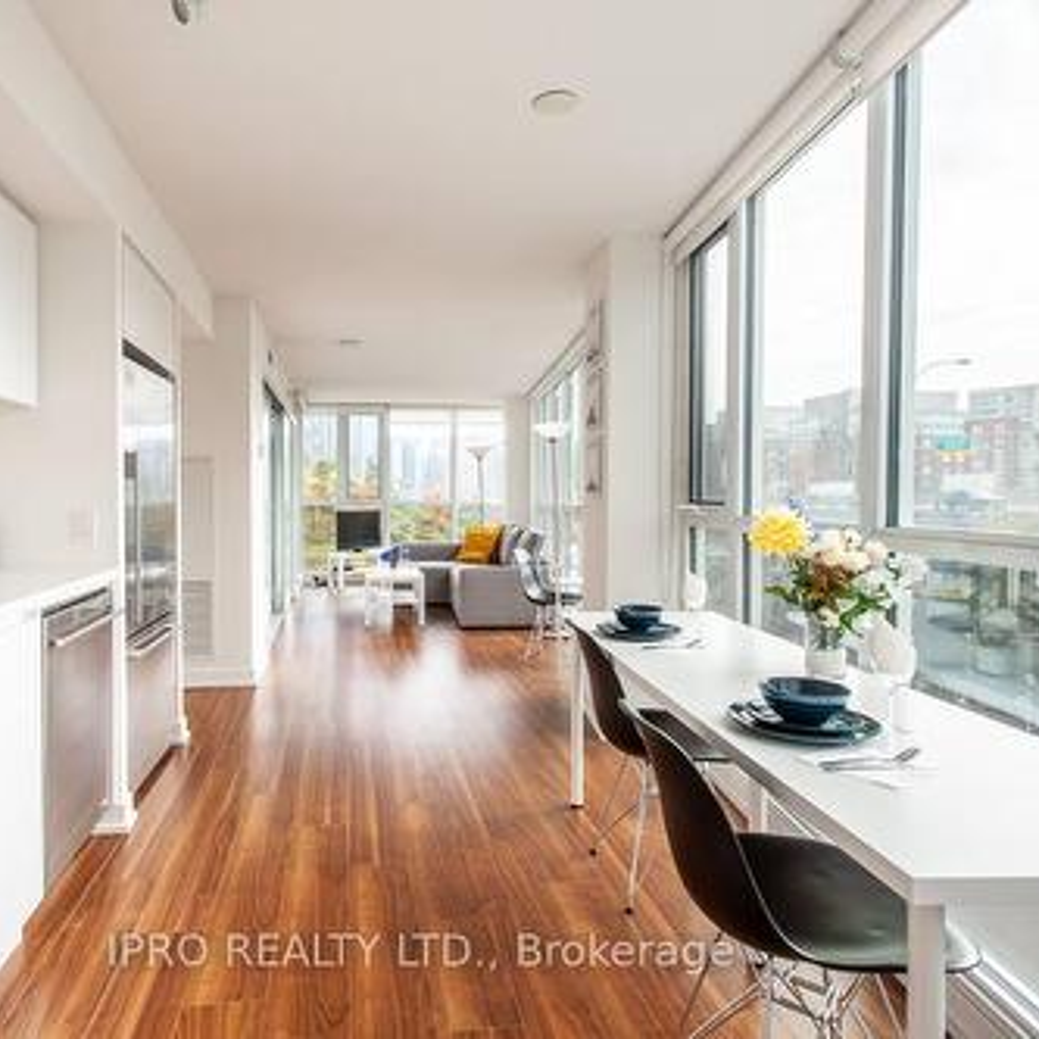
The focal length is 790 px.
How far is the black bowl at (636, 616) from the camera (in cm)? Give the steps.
Endpoints: (615, 616), (662, 619)
Real size ~ 16.3 cm
Apparent size = sqrt((662 - 615)**2 + (619 - 616)**2) = 47 px
Depth = focal length * real size / apparent size = 790 * 16.3 / 47 = 274.0 cm
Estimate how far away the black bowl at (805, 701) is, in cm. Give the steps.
Endpoints: (761, 692), (847, 707)
Real size ~ 17.7 cm
Apparent size = sqrt((847 - 761)**2 + (707 - 692)**2) = 87 px
Depth = focal length * real size / apparent size = 790 * 17.7 / 87 = 160.7 cm
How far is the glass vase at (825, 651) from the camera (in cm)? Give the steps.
Endpoints: (819, 617), (818, 678)
Real size ~ 14.8 cm
Apparent size = sqrt((819 - 818)**2 + (678 - 617)**2) = 61 px
Depth = focal length * real size / apparent size = 790 * 14.8 / 61 = 191.7 cm
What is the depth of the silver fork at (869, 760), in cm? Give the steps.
Endpoints: (819, 768), (921, 752)
Real size ~ 18.3 cm
Apparent size = sqrt((921 - 819)**2 + (768 - 752)**2) = 103 px
Depth = focal length * real size / apparent size = 790 * 18.3 / 103 = 140.4 cm
